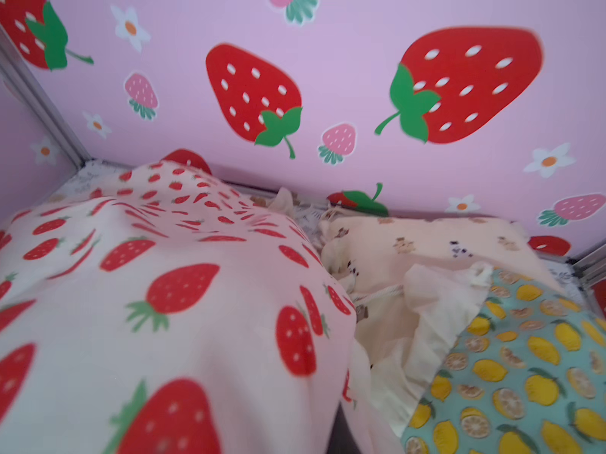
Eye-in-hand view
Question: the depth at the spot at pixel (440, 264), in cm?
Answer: roughly 36.5 cm

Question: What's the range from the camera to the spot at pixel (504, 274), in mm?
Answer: roughly 307 mm

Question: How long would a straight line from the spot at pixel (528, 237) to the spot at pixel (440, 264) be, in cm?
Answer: roughly 29.0 cm

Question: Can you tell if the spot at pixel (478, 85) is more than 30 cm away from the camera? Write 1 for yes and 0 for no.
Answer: 1

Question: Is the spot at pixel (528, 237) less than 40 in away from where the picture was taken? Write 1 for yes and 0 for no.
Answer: 1

